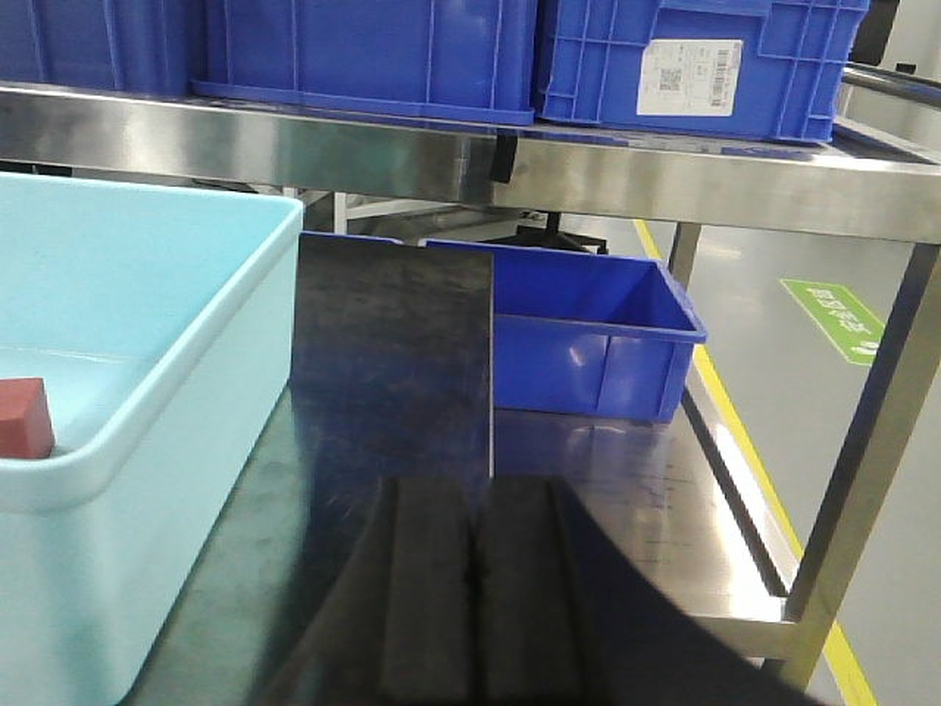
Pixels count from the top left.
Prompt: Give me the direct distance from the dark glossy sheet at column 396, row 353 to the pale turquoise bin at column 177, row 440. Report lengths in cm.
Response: 21.8 cm

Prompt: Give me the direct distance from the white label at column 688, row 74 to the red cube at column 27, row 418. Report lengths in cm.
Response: 64.9 cm

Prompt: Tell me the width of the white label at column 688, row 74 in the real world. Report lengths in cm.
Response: 9.5 cm

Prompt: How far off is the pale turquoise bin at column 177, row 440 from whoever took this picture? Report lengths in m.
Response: 0.235 m

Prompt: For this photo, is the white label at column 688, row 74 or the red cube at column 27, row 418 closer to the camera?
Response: the red cube

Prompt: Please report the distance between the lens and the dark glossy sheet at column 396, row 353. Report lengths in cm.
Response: 44.7 cm

